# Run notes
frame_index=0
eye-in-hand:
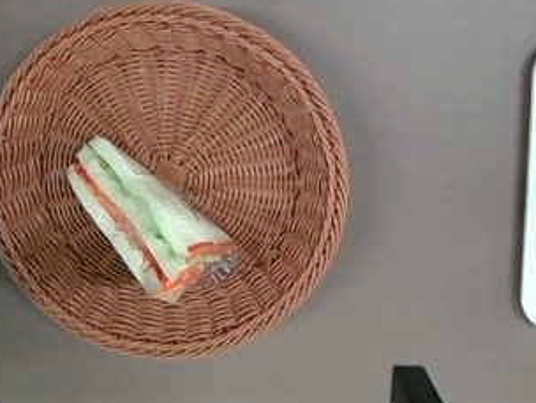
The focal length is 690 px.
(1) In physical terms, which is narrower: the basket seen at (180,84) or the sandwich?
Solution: sandwich
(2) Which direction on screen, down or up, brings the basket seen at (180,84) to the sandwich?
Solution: down
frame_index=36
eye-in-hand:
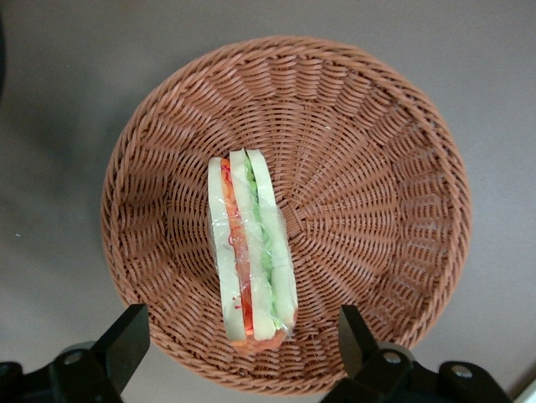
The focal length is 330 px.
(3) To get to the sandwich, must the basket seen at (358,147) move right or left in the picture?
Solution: left
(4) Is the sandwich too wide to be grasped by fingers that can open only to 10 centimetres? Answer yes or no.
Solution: no
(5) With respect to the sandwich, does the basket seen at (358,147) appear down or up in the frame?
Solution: up
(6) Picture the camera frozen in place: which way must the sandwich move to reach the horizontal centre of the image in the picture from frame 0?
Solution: right
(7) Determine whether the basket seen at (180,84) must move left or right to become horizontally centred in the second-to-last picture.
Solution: right
